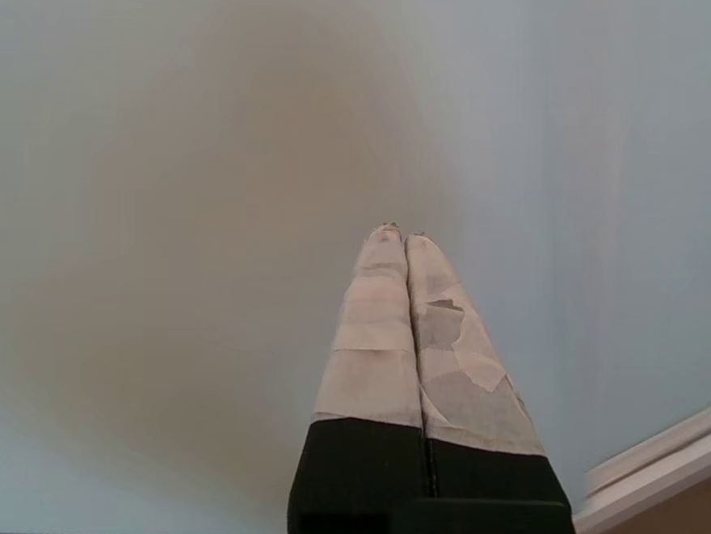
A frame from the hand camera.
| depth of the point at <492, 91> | 30 centimeters. |
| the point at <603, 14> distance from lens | 32 centimeters. |
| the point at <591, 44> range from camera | 32 centimeters. |
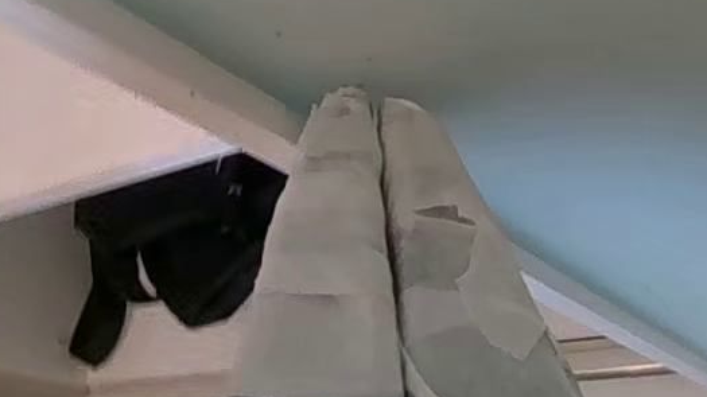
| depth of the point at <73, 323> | 105 centimeters. |
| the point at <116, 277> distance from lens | 105 centimeters. |
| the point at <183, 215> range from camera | 93 centimeters. |
